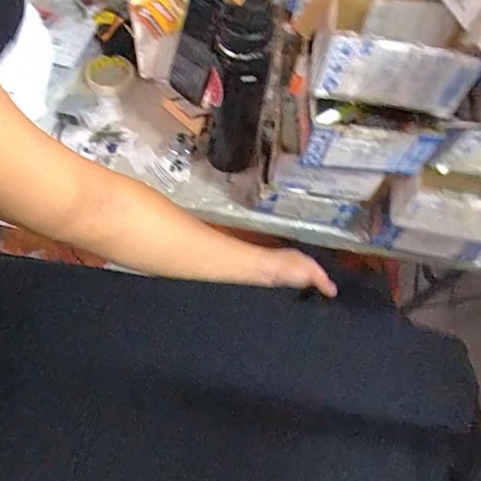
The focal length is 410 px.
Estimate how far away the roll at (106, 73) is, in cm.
81.8
